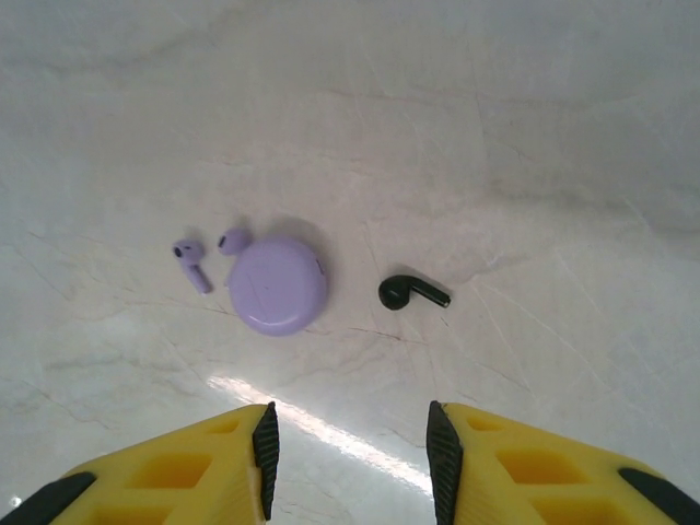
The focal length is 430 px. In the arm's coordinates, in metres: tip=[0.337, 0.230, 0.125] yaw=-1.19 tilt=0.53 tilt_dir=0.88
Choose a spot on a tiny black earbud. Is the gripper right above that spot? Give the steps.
Tiny black earbud: pixel (395, 289)
Spot straight below the gripper: (416, 336)
Error right in the image ≈ -0.008 m
Error up in the image ≈ 0.023 m
Image right, in the arm's axes = (cos(yaw), sin(yaw)) = (cos(-1.19), sin(-1.19)) = (0.372, -0.928)
Image up, in the arm's axes = (-sin(yaw), cos(yaw)) = (0.928, 0.372)
Move = error right × image right + error up × image up = -0.008 × (0.372, -0.928) + 0.023 × (0.928, 0.372) = (0.018, 0.016) m
New position = tip + move = (0.337, 0.230) + (0.018, 0.016) = (0.355, 0.246) m
Distance to move = √(0.018² + 0.016²) = 0.024 m
Lined up (within 0.02 m)? 0.024 ≥ 0.02, so no
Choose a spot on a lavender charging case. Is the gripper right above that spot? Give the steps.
Lavender charging case: pixel (278, 287)
Spot straight below the gripper: (416, 336)
Error right in the image ≈ -0.062 m
Error up in the image ≈ 0.024 m
Image right, in the arm's axes = (cos(yaw), sin(yaw)) = (cos(-1.19), sin(-1.19)) = (0.372, -0.928)
Image up, in the arm's axes = (-sin(yaw), cos(yaw)) = (0.928, 0.372)
Move = error right × image right + error up × image up = -0.062 × (0.372, -0.928) + 0.024 × (0.928, 0.372) = (-0.001, 0.066) m
New position = tip + move = (0.337, 0.230) + (-0.001, 0.066) = (0.336, 0.296) m
Distance to move = √((-0.001)² + 0.066²) = 0.066 m
Lined up (within 0.02 m)? 0.066 ≥ 0.02, so no
